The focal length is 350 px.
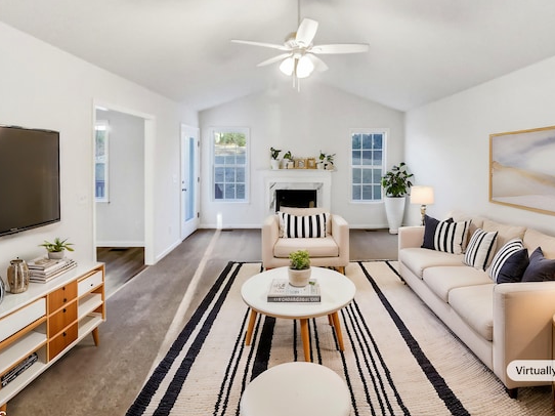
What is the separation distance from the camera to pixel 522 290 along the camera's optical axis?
6.60ft

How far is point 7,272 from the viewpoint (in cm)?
227

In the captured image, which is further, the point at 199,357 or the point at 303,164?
the point at 303,164

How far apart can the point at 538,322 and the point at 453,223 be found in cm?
176

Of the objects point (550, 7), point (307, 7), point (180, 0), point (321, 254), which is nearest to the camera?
point (550, 7)

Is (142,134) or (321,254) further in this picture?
(142,134)

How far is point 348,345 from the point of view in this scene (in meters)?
2.69

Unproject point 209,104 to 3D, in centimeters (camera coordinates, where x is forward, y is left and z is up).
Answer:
(678, 133, 205)

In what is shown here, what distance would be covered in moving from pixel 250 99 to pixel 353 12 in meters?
4.08

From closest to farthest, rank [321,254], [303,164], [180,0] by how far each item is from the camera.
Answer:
[180,0] → [321,254] → [303,164]

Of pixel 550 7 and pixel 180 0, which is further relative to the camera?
pixel 180 0

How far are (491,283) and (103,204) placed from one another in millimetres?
5633

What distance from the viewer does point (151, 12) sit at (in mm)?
2860

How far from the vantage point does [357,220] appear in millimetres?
7309

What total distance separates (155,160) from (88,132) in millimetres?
1592

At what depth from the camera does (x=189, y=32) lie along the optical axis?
11.2 ft

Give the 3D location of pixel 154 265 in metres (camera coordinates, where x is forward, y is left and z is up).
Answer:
(4.85, 1.67, -0.78)

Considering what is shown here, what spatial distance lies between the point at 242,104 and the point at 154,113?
257 cm

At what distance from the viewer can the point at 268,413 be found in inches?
57.1

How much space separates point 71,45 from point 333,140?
16.8ft

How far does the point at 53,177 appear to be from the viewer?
2.79 metres

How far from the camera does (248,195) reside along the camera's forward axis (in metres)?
7.36

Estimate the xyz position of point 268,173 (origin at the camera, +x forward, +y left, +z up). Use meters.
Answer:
(7.11, 0.17, 0.71)
